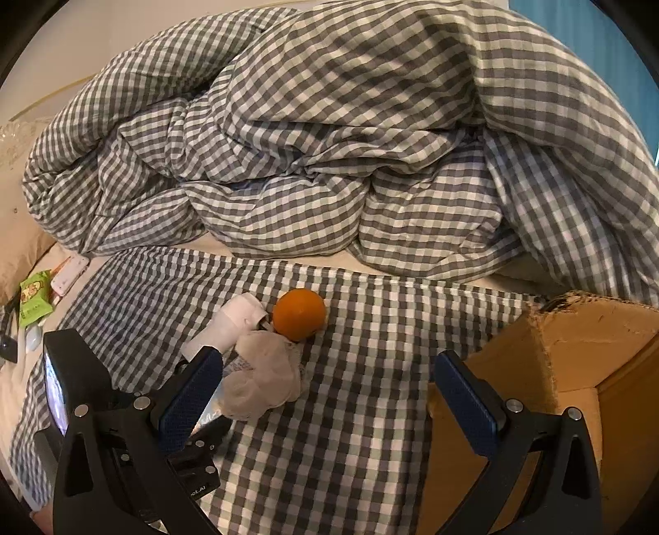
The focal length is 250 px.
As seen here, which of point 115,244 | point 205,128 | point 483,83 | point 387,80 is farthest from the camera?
point 115,244

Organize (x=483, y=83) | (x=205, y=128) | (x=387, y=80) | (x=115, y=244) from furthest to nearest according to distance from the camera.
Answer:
(x=115, y=244) → (x=205, y=128) → (x=387, y=80) → (x=483, y=83)

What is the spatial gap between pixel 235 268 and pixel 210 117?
0.220 m

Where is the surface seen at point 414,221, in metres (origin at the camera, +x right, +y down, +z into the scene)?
(0.098, -0.064, 0.280)

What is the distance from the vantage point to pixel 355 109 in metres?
0.211

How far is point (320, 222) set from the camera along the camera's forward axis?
0.300m

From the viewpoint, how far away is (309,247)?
317mm

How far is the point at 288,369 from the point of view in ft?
0.668

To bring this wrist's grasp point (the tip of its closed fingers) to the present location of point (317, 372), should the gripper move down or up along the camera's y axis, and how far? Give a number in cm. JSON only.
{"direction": "down", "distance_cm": 5.7}

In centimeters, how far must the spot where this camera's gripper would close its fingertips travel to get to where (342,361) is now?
12.2

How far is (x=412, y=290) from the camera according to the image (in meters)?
0.285

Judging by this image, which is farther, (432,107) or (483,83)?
(432,107)

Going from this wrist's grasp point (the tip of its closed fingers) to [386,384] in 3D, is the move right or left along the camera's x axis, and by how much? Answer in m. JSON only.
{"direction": "right", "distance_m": 0.053}

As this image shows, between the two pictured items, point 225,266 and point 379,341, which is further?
point 225,266

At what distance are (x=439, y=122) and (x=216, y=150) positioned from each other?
0.896 feet

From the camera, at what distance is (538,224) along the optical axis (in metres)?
0.182

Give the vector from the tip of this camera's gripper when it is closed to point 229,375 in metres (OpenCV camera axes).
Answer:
(-0.086, 0.048, 0.064)

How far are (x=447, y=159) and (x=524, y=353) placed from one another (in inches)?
9.32

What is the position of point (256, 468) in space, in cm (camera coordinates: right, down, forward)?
(-6.2, 16.5, 16.5)

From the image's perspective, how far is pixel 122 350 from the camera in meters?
0.237

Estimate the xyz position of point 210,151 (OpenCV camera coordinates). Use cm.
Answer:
(-16.2, -17.0, 28.8)

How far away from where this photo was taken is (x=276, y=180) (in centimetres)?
31.3

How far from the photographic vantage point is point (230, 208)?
0.326 metres

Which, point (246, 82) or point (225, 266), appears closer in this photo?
point (246, 82)

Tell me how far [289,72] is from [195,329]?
299mm

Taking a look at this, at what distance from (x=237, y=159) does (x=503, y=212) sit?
323 mm

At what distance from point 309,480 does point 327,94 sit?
350 mm
